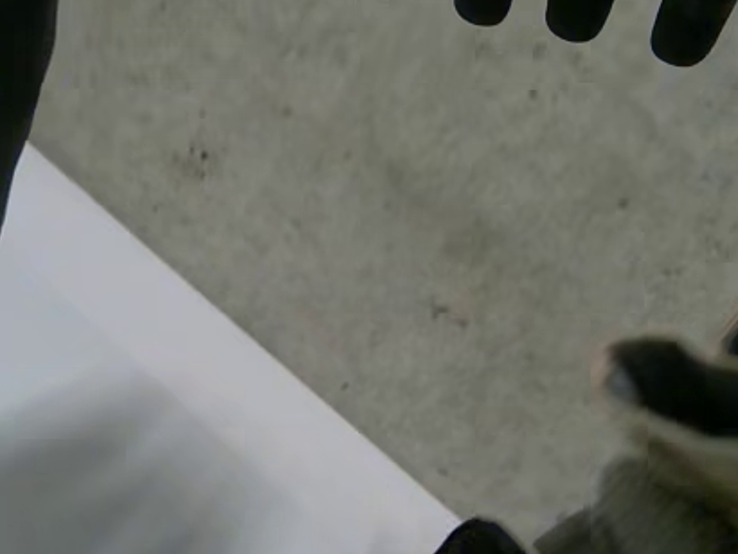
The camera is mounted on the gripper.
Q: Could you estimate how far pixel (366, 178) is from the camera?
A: Roughly 50.4 cm.
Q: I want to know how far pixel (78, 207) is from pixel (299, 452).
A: Roughly 22.4 cm.
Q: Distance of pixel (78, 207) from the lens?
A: Roughly 47.2 cm.
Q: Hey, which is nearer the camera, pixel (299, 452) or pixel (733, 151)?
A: Pixel (299, 452).
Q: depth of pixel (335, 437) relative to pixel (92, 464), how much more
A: Roughly 22.5 cm.
